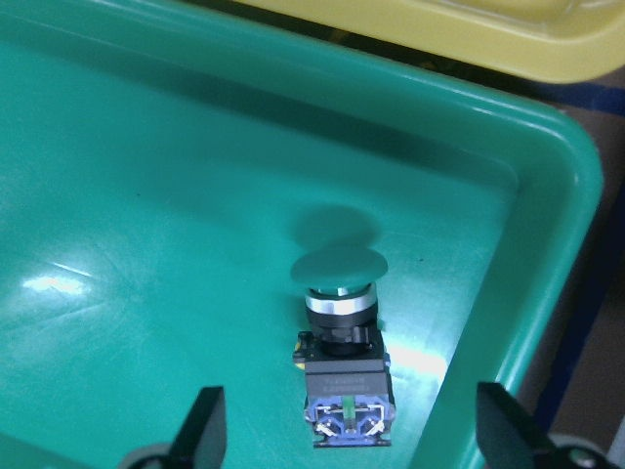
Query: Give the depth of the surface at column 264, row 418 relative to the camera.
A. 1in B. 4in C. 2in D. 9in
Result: D
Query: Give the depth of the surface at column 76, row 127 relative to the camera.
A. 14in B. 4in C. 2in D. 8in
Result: D
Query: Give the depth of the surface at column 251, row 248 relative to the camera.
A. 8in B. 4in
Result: A
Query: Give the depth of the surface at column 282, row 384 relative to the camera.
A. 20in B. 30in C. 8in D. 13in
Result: C
